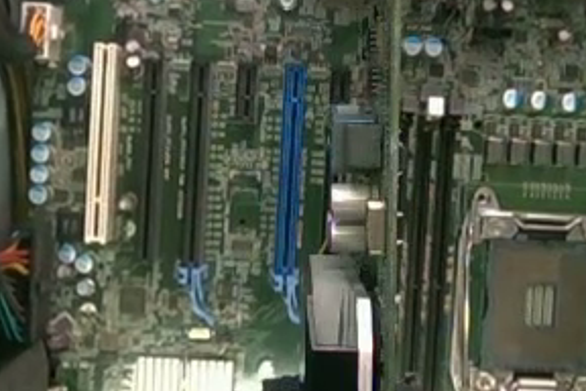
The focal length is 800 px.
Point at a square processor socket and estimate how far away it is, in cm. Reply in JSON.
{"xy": [544, 286], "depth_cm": 36.1}
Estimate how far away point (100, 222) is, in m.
0.34
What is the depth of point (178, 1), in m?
0.35
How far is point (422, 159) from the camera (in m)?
0.36
